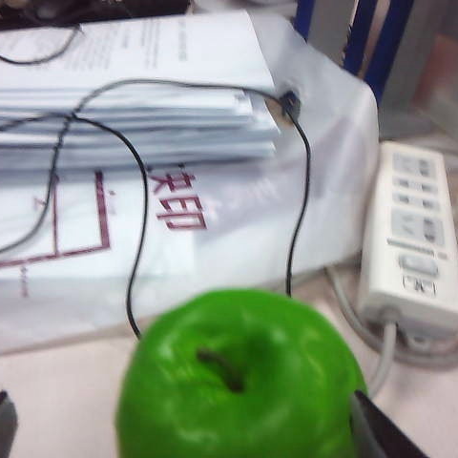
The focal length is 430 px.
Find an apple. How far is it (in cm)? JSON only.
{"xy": [242, 372], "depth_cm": 12.7}
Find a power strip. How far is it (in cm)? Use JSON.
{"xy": [410, 285], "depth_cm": 25.7}
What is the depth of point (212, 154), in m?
0.343
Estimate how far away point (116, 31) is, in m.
0.444
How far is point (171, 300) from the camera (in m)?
0.273
